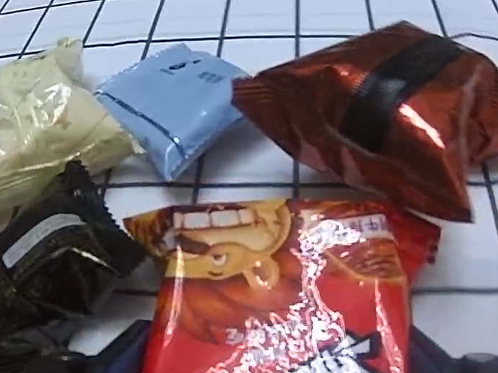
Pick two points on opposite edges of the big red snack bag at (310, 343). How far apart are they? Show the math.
Real size: about 6.3 cm
Endpoints: (146, 342), (409, 344)
Size in pixels = sqrt((409 - 146)^2 + (344 - 342)^2) = 263 px
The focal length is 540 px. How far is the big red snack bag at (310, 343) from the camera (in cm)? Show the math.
Distance from the camera = focal length * real size / size in pixels = 540 * 6.3 / 263 = 12.9 cm
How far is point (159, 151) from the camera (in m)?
0.194
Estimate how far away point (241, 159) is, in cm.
21.6
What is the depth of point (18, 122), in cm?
18.1
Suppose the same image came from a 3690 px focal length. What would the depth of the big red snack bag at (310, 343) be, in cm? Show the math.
Distance from the camera = focal length * real size / size in pixels = 3690 * 6.3 / 263 = 88.4 cm
